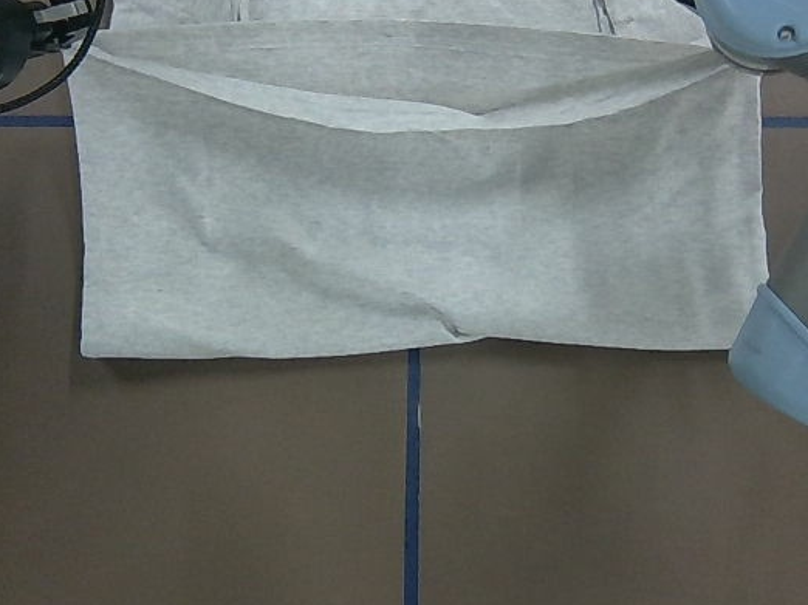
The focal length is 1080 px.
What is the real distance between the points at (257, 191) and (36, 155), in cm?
19.1
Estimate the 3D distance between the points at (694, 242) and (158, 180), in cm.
42.5
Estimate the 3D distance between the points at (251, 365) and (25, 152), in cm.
26.7
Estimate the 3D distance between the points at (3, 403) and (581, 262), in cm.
45.2
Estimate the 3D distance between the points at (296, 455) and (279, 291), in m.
0.128
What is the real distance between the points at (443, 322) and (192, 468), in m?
0.213
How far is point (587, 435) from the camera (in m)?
0.808
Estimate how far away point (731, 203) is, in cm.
85.3
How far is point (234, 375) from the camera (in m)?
0.824
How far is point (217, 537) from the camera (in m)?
0.781
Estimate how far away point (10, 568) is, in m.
0.766
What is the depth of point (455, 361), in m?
0.827
